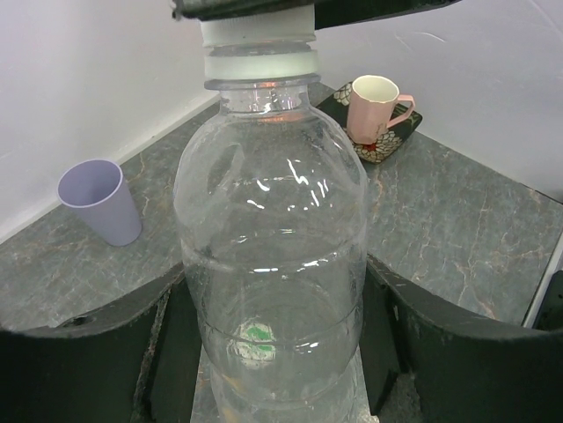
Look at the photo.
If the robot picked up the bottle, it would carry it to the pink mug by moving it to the right in the frame.
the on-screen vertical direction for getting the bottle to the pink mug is up
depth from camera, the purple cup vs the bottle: farther
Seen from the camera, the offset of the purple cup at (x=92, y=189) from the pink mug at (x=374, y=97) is 45.4 cm to the left, 17.7 cm down and 11.7 cm back.
